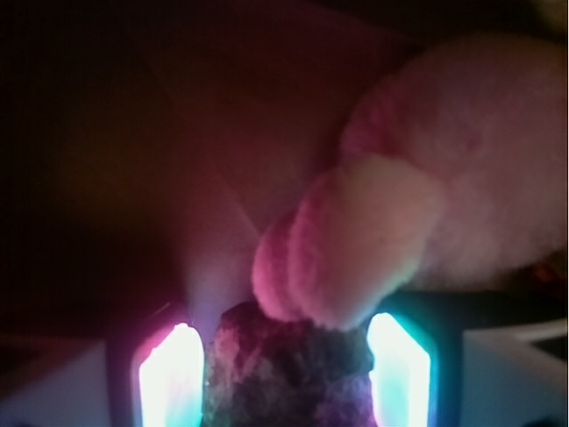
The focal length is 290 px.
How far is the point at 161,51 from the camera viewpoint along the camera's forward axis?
0.063 metres

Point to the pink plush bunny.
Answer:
[427, 196]

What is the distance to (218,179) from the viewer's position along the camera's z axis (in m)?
0.069

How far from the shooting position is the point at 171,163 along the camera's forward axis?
0.067 metres

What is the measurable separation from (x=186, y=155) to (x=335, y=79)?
38mm

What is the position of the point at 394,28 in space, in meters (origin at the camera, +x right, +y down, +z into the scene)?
(0.028, -0.042, 0.063)

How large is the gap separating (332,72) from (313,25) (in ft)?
0.036

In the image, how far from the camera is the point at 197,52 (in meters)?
0.063

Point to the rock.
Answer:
[289, 368]

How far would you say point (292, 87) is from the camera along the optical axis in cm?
6.5

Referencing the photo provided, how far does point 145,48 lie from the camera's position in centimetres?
6.3

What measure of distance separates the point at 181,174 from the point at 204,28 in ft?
0.107

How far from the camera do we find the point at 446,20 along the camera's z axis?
0.063 meters

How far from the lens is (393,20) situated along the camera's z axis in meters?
0.063

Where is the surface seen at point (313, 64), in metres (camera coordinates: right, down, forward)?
(0.010, -0.034, 0.065)

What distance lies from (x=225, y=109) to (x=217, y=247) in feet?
0.105
